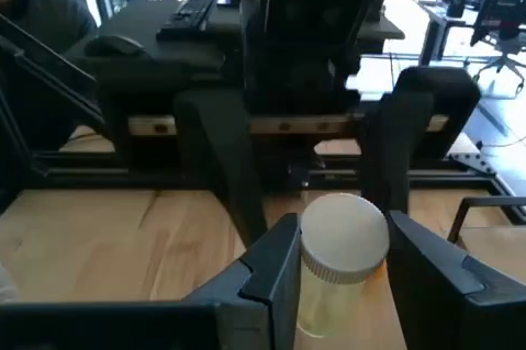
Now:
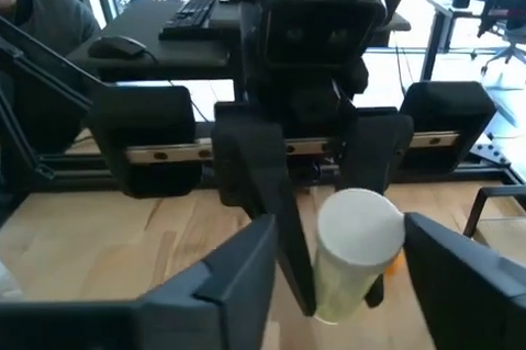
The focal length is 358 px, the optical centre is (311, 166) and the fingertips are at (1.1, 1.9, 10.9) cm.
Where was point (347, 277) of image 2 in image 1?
[332, 285]
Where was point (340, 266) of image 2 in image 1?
[325, 273]
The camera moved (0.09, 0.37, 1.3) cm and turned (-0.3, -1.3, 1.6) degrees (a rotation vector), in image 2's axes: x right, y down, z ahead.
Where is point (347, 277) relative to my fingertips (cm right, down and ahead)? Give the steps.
Same point in image 1: (332, 285)
Lens distortion: small
With the camera's turn undone = (332, 285) rotated by (0.3, 1.3, -1.6) degrees = (343, 282)
Disparity in y = 282 - 277 = 5 px, too small to triangulate
Depth ≈ 10.7 cm
Right of the camera = (x - centre x) × depth / focal length = (347 - 311) × 10.7 / 358 = 1.1 cm
Down from the camera = (y - centre y) × depth / focal length = (277 - 166) × 10.7 / 358 = 3.3 cm
From the fingertips = (right, down, depth) - fingertips = (1.1, 3.3, 10.7) - (1.1, 1.9, 10.9) = (0.0, 1.4, -0.2) cm
Would closing now pinch that exact spot? maybe
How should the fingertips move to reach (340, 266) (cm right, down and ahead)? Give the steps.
Same point in image 1: (325, 273)
Lens distortion: small
With the camera's turn undone = (325, 273) rotated by (0.3, 1.3, -1.6) degrees = (336, 271)
Disparity in y = 271 - 266 = 5 px, too small to triangulate
Depth ≈ 10.2 cm
Right of the camera = (x - centre x) × depth / focal length = (340 - 311) × 10.2 / 358 = 0.8 cm
Down from the camera = (y - centre y) × depth / focal length = (266 - 166) × 10.2 / 358 = 2.8 cm
From the fingertips = (right, down, depth) - fingertips = (0.8, 2.8, 10.2) - (1.1, 1.9, 10.9) = (-0.3, 0.9, -0.7) cm
Would closing now pinch that exact spot? yes
